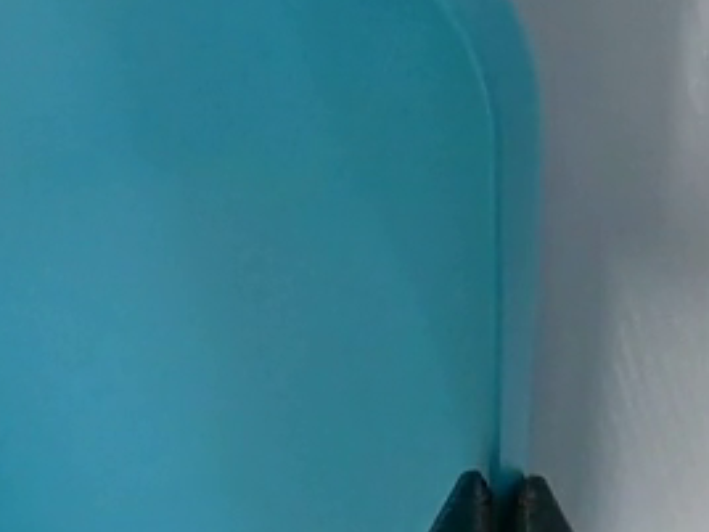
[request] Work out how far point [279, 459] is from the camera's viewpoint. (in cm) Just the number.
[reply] 21.0
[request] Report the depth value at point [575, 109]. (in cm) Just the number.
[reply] 17.8
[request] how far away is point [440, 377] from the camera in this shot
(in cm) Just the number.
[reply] 17.4
